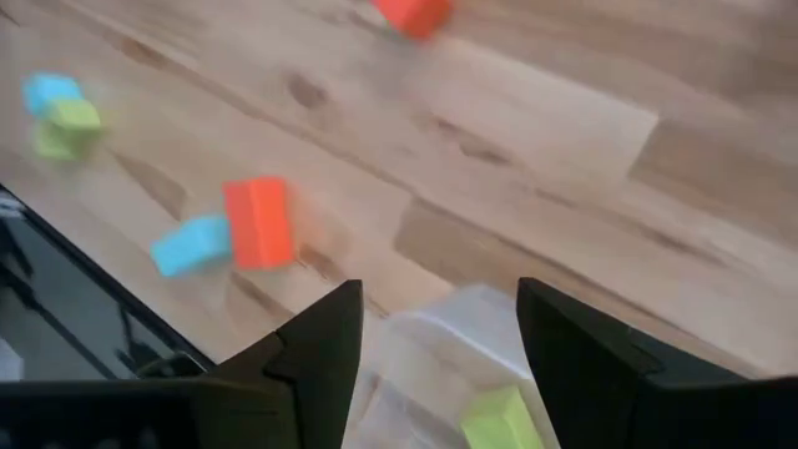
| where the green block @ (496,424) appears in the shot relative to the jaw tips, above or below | below |
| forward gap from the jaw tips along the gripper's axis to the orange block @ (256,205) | 16.4 cm |
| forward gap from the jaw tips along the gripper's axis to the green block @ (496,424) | 6.8 cm |
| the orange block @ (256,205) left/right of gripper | left |
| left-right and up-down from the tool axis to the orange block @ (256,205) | left by 11.3 cm, down by 2.7 cm |
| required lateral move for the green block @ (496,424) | right |
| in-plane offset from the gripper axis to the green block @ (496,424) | right by 3.7 cm, down by 11.9 cm |
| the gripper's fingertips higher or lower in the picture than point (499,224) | lower |
